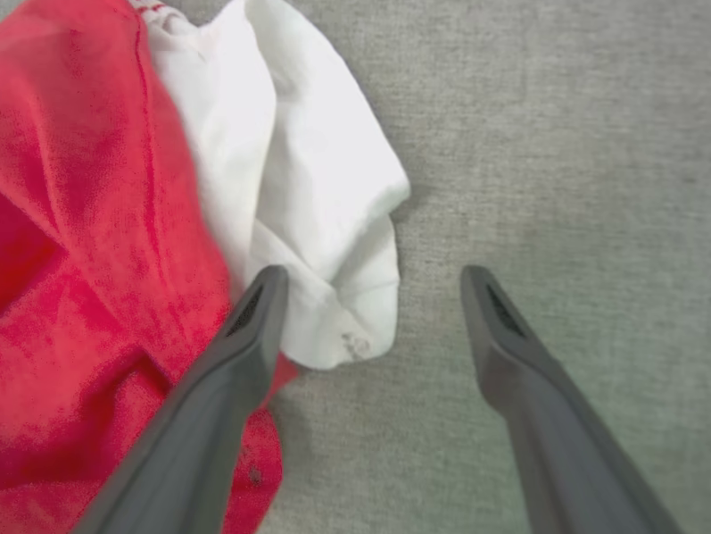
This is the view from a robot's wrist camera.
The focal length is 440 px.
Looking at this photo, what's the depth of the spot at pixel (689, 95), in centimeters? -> 11.6
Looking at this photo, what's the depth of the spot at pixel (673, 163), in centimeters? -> 11.5
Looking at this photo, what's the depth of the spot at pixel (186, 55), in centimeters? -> 12.3
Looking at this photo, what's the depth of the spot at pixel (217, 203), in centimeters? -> 10.9
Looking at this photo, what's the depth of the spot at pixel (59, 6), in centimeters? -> 13.2
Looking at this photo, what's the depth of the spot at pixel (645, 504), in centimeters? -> 5.6
